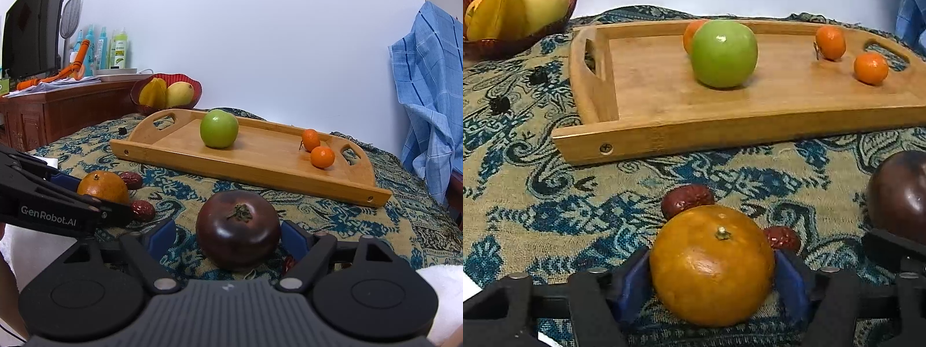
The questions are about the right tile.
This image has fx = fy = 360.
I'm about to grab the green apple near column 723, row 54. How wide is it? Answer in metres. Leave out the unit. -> 0.060
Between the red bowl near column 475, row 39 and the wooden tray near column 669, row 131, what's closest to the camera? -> wooden tray
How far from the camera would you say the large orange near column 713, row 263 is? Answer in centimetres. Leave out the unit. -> 12.9
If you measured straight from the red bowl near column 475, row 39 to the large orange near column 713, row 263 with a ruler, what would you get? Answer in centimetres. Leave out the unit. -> 46.4
